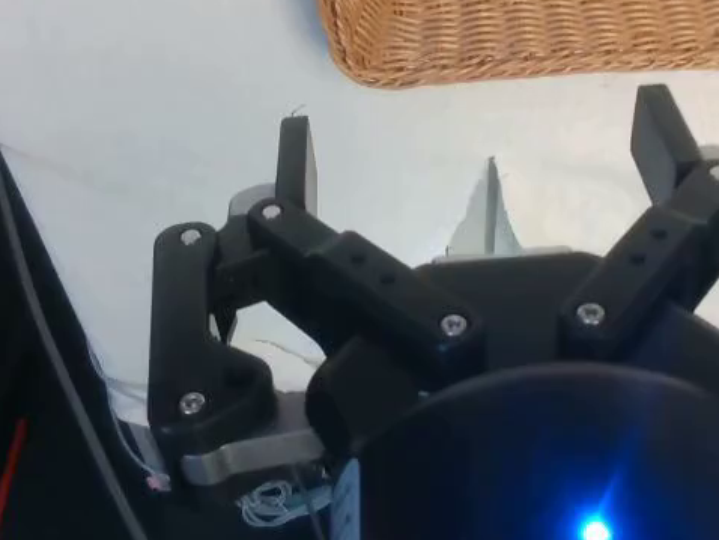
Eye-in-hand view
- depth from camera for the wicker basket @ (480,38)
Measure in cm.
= 58.9
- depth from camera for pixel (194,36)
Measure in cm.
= 62.8
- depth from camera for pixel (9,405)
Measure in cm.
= 122.2
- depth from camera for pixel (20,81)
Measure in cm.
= 65.8
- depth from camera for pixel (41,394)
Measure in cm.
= 123.3
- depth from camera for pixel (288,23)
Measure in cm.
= 61.9
